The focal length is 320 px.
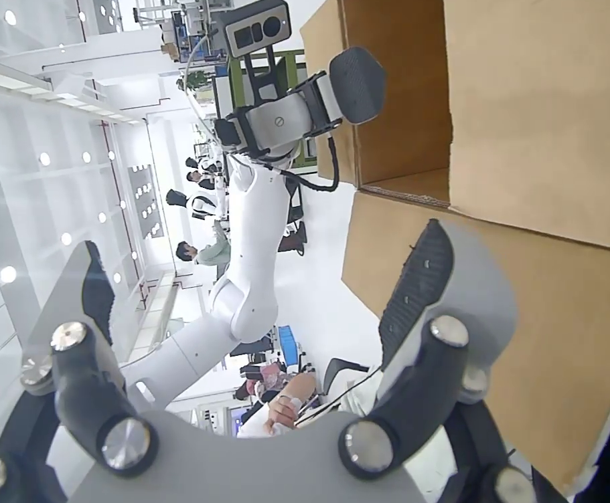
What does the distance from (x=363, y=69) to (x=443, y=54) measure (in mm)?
205

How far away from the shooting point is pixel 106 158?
20.499ft

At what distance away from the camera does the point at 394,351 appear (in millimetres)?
86

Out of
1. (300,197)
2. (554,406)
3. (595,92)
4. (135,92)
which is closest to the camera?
(595,92)

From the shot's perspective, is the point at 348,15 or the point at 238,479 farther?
the point at 348,15

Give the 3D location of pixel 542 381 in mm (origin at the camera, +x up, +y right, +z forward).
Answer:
(-68, 124, 179)

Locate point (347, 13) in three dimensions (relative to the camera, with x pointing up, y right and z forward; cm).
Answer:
(26.9, 4.9, 33.7)

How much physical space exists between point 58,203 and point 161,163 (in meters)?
2.144

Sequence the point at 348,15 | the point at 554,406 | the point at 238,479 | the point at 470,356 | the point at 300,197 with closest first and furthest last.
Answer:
the point at 238,479 → the point at 470,356 → the point at 554,406 → the point at 348,15 → the point at 300,197

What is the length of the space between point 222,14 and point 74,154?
6.924 m

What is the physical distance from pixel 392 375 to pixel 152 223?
24.191 ft

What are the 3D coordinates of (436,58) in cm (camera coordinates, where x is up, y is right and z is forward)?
(23.6, 16.2, 38.1)

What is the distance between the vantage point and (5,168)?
153.81 inches

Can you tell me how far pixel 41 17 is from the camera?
416.3 cm

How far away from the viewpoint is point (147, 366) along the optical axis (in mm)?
525

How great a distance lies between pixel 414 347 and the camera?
0.252 feet

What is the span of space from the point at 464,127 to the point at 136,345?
7285mm

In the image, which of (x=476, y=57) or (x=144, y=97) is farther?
(x=144, y=97)

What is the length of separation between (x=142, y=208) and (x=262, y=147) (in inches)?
284.87

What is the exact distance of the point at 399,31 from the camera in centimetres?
35.9

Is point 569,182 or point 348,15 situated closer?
point 569,182

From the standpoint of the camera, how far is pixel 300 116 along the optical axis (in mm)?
288

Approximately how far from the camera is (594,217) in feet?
0.507
